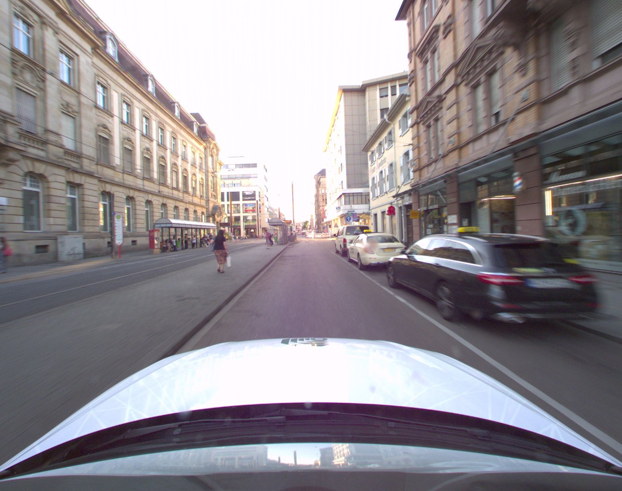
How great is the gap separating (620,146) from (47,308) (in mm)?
14380

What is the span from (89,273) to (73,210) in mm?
12508

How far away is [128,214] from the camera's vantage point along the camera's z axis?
27.6 meters

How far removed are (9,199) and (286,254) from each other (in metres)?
15.9

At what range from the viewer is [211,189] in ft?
163

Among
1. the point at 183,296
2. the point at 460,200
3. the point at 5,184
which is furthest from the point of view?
the point at 5,184

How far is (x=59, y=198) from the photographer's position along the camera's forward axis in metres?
17.8

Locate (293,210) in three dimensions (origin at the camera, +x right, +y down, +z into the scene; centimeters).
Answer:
(-407, -788, 6321)

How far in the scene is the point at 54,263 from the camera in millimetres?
16568

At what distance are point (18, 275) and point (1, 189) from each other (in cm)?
689

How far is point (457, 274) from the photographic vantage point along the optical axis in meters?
4.73

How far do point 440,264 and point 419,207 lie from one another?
13.0 meters

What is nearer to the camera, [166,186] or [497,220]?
[497,220]

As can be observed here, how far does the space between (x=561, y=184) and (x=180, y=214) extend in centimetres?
3911

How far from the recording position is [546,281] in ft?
13.4

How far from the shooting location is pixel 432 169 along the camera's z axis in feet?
51.6

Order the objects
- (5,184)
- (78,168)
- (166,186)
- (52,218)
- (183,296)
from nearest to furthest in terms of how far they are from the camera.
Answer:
(183,296)
(5,184)
(52,218)
(78,168)
(166,186)

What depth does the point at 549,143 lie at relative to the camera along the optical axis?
8104 mm

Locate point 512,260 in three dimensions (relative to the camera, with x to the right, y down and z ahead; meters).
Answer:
(2.92, 0.21, 4.24)

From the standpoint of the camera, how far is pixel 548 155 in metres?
8.33

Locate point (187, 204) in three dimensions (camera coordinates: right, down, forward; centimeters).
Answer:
(-1801, -597, 4023)

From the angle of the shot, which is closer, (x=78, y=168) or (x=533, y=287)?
(x=533, y=287)

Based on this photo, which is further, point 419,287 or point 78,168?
point 78,168
